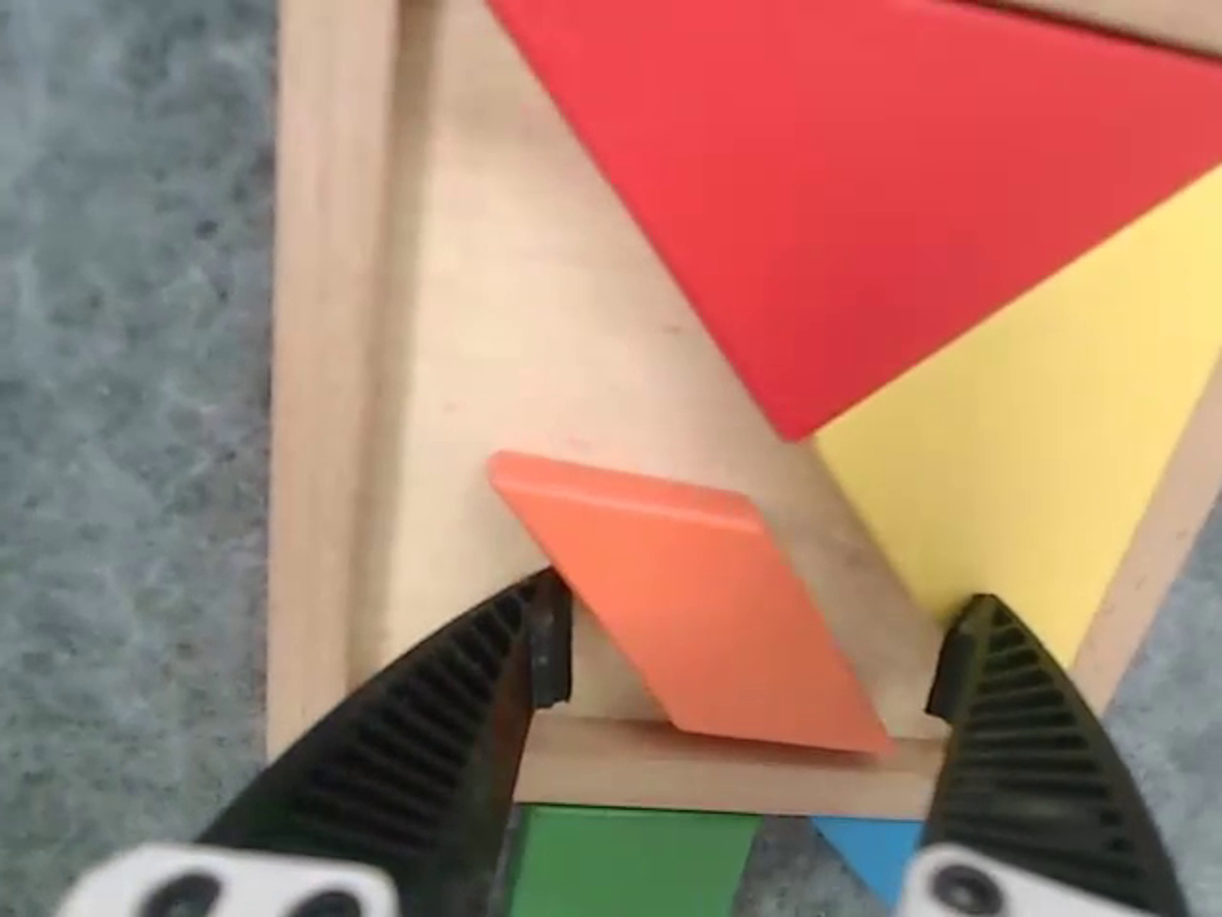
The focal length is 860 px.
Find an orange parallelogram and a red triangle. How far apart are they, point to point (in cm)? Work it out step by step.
Orange parallelogram: at (697, 602), depth ≈ 11.5 cm
Red triangle: at (860, 172), depth ≈ 9.7 cm
Gap across the image ≈ 5.4 cm
Depth gap = 11.5 - 9.7 = 1.8 cm
Straight-line distance = sqrt(gap across the image^2 + depth gap^2) = sqrt(5.4^2 + 1.8^2) = 5.7 cm
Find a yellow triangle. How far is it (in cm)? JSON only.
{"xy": [1012, 423], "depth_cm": 11.0}
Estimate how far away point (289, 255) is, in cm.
9.4
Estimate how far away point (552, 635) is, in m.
0.113
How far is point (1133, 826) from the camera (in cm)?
7.9
